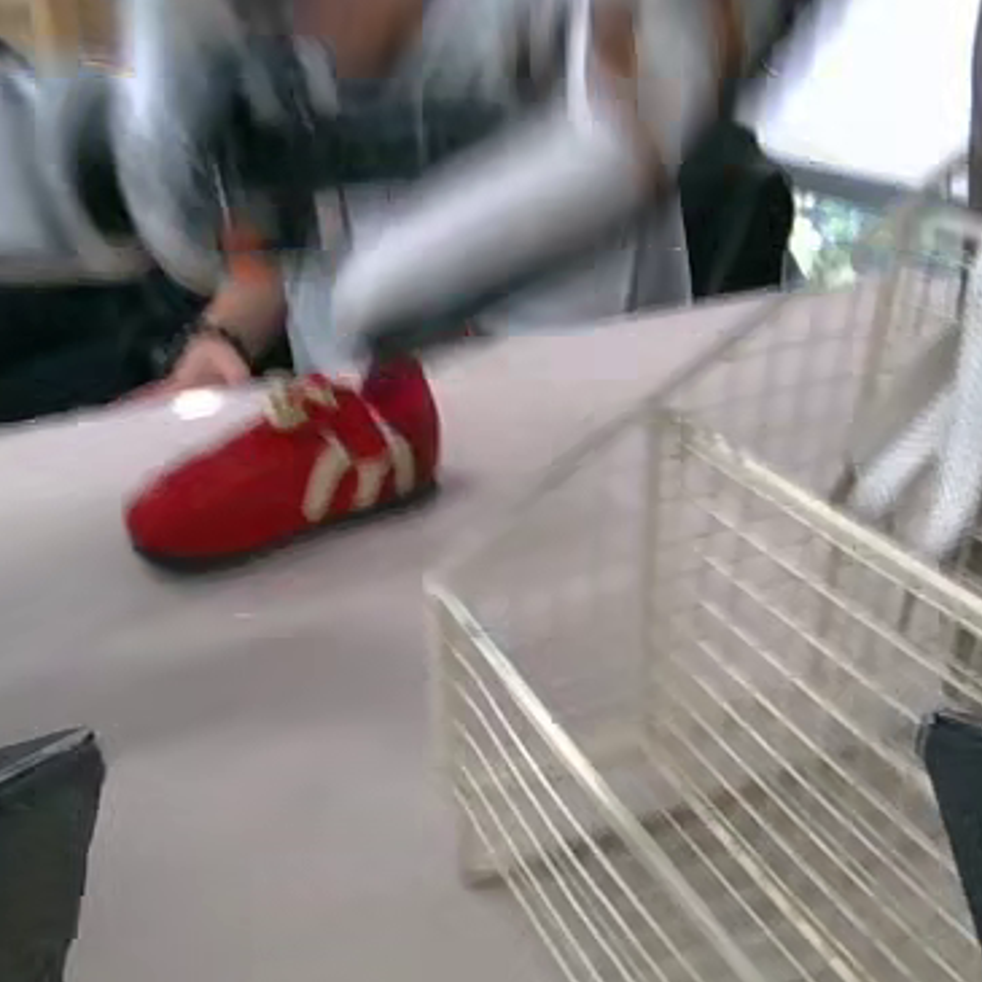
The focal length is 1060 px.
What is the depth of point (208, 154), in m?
0.273
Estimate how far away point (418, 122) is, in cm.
26.5
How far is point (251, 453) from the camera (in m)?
0.478
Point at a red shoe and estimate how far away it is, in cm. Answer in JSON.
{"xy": [334, 456], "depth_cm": 48.2}
